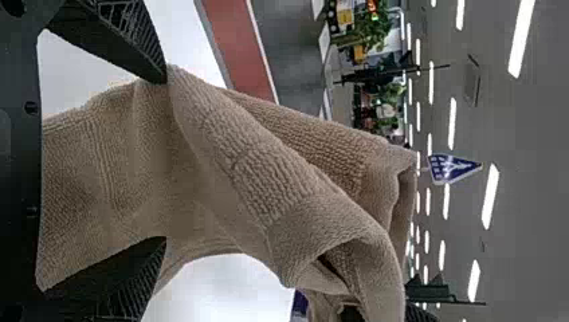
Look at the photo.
> What's the length of the vector from the spot at column 435, row 290 to the spot at column 321, row 34 in centimeters?
545cm
> What's the length of the vector from the spot at column 310, row 108 to the spot at column 324, row 77 in centimeters?
171cm
> What's the length of the vector from the spot at column 298, row 97 to the spot at column 254, row 74 in centimeters?
145cm
